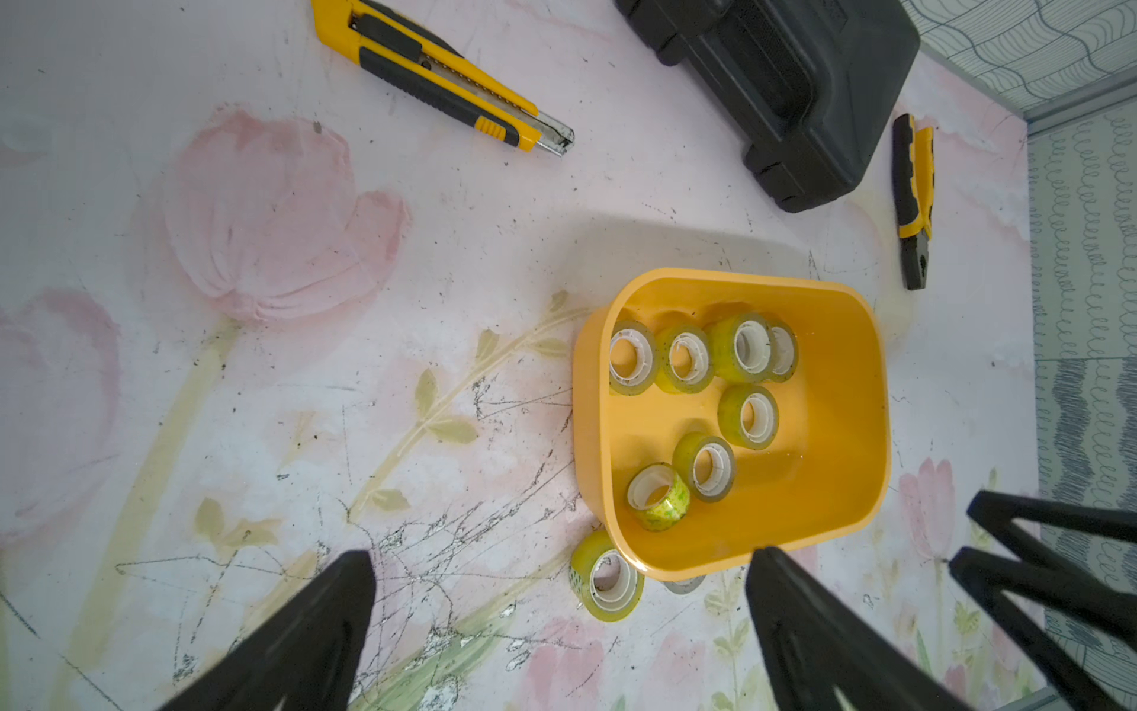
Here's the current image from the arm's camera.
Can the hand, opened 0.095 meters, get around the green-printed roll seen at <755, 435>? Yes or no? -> yes
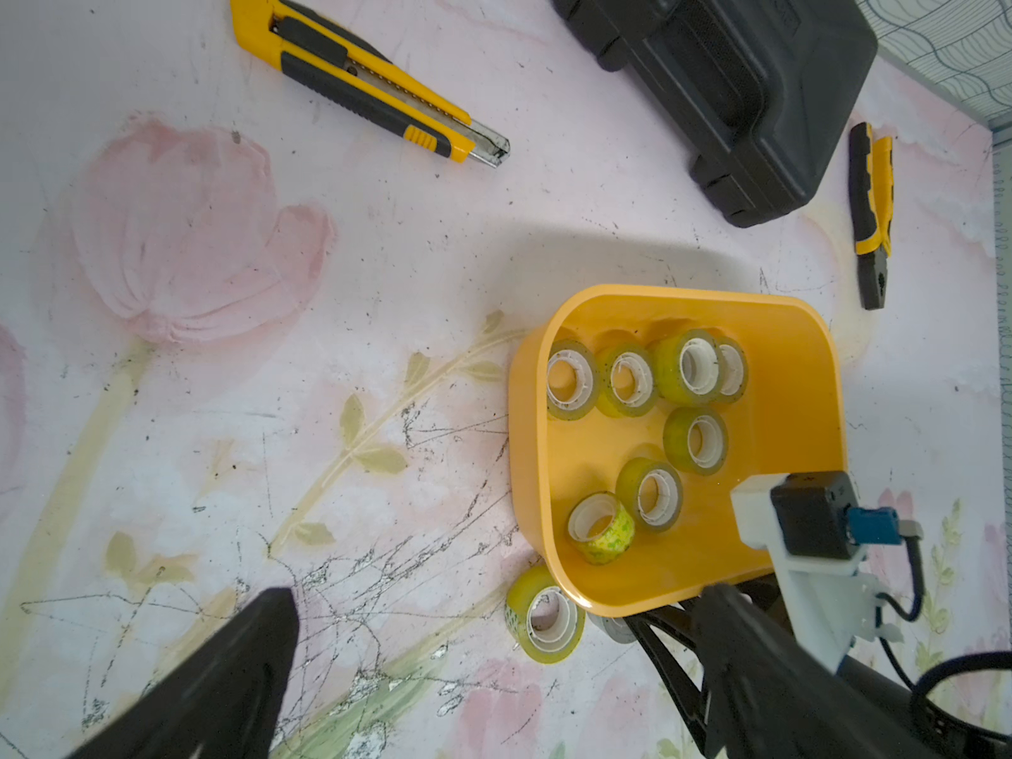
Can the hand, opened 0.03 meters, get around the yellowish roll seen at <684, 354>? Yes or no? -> no
